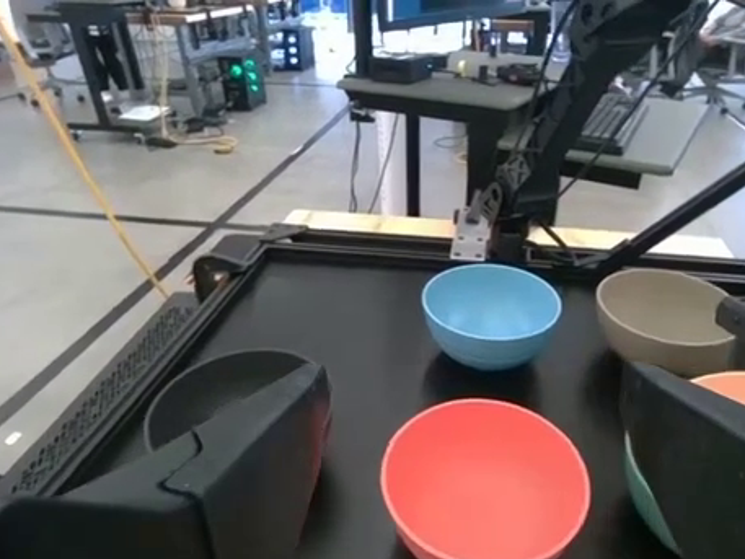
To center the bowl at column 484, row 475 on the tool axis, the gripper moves 0.035 m right and 0.234 m down.
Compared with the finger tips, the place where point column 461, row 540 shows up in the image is lower.
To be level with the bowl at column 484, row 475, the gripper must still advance 0.269 m.
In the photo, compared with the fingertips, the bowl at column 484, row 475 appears lower.
